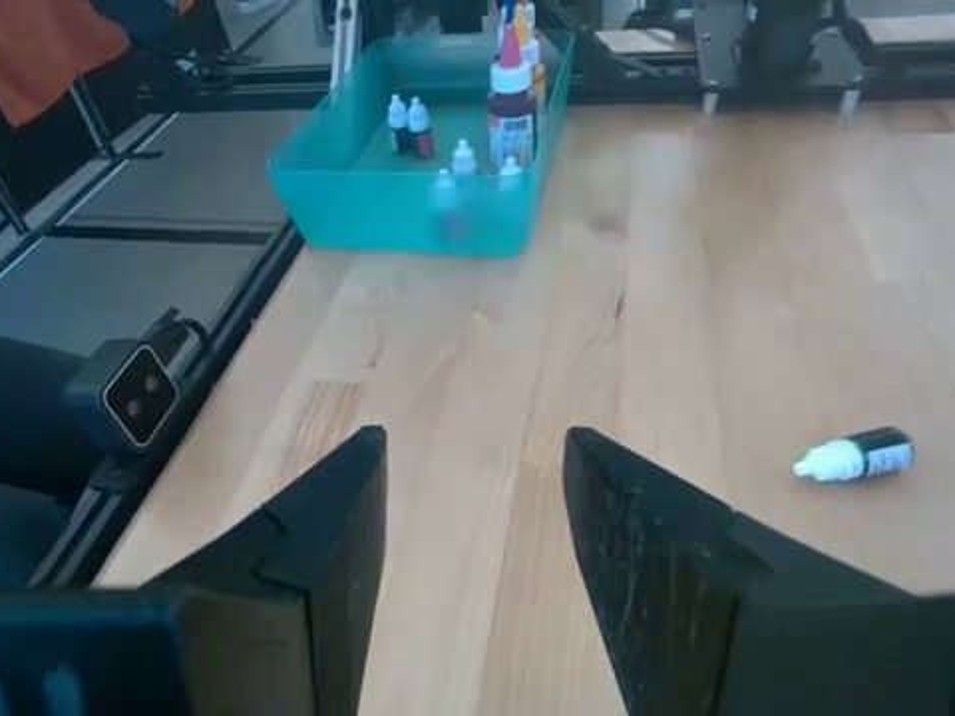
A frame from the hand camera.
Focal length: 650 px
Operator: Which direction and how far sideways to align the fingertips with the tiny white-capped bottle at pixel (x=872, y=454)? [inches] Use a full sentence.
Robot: Measured left/right from the fingertips, the tiny white-capped bottle at pixel (x=872, y=454) sits 7.4in right.
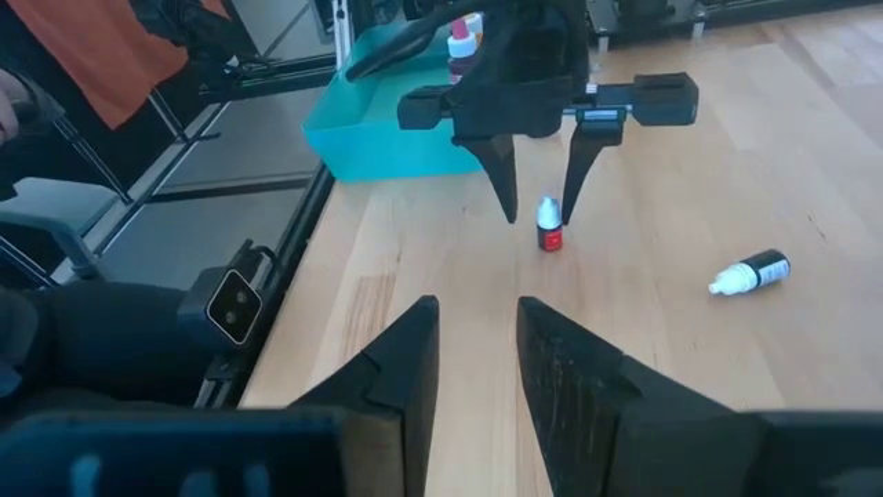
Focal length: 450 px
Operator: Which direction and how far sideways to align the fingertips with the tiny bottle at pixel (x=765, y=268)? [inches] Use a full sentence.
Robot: Measured left/right from the fingertips, the tiny bottle at pixel (x=765, y=268) sits 7.6in right.
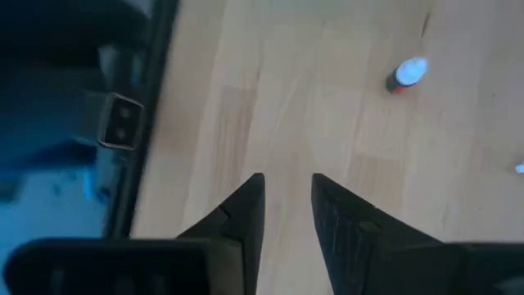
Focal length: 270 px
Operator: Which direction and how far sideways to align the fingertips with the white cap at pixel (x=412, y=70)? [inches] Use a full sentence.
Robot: Measured left/right from the fingertips, the white cap at pixel (x=412, y=70) sits 4.2in right.
